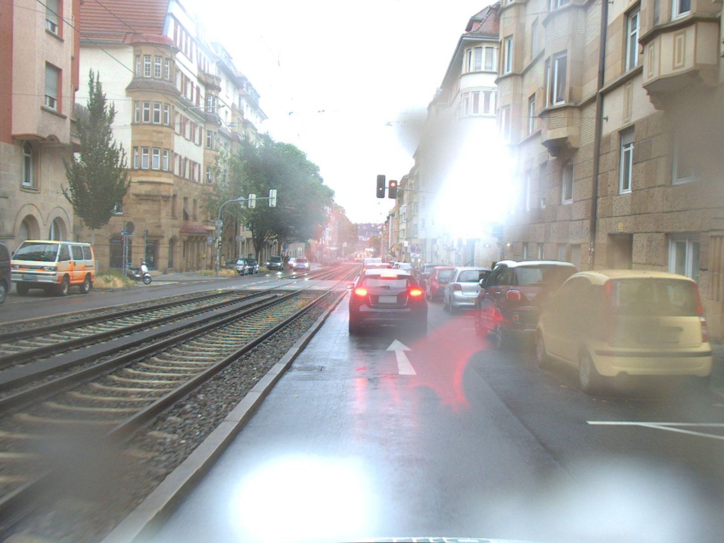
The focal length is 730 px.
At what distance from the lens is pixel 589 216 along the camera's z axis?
2357 cm

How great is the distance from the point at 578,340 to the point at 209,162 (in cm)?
6312

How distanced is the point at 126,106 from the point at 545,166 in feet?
120

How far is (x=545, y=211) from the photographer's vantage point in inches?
1165

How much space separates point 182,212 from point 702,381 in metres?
56.5

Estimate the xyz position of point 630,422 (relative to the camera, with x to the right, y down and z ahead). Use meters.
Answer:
(2.75, 1.47, 7.36)

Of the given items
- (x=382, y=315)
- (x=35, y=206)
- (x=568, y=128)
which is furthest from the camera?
(x=35, y=206)

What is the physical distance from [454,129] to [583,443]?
194ft

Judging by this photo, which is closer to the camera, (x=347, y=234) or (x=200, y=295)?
(x=347, y=234)

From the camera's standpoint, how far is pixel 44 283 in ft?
88.0

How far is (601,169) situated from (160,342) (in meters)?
14.6

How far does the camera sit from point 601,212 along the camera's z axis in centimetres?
2237

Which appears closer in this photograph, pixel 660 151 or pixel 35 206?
pixel 660 151

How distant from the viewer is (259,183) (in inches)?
3032

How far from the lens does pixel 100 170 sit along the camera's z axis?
32.5 meters

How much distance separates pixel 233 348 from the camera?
13958mm

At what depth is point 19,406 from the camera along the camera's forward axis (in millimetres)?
7712

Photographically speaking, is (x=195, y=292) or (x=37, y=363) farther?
(x=195, y=292)

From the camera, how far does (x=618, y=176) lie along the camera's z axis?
20982 millimetres

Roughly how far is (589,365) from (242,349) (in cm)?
691

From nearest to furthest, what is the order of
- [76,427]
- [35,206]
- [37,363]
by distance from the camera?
[76,427]
[37,363]
[35,206]

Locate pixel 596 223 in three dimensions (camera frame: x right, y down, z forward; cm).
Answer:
(735, -144, 2259)

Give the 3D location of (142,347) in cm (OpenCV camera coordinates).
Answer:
(-390, 130, 1321)
